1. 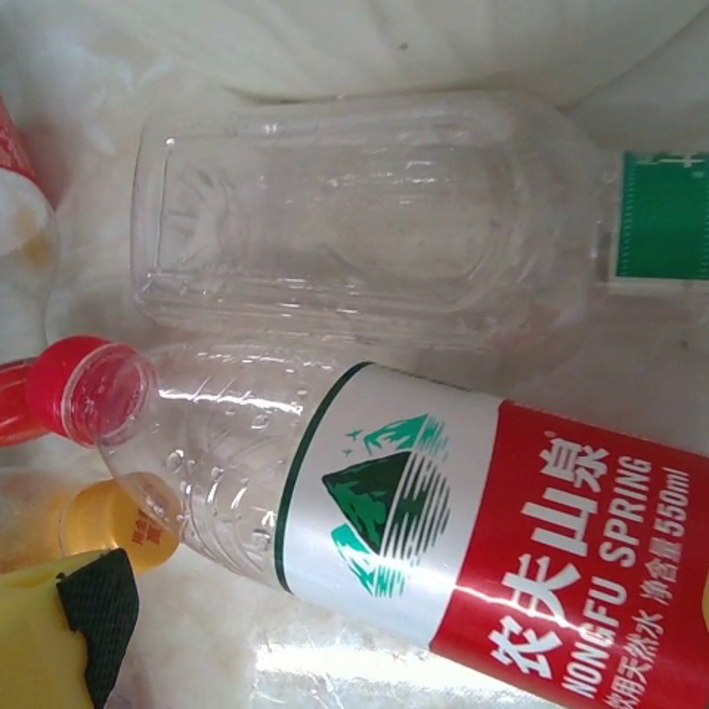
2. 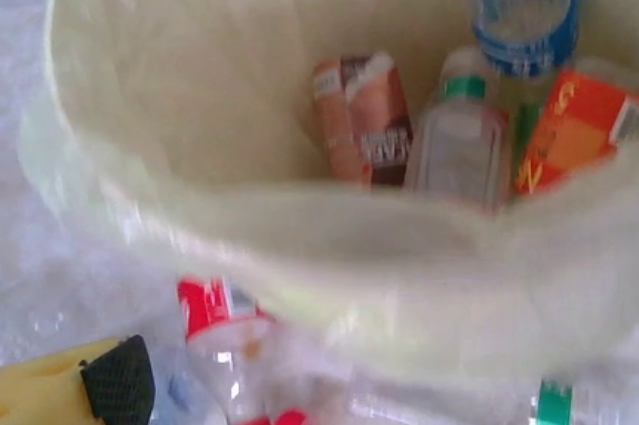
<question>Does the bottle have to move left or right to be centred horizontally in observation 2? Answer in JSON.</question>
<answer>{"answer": "left"}</answer>
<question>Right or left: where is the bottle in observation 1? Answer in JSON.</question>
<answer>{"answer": "right"}</answer>
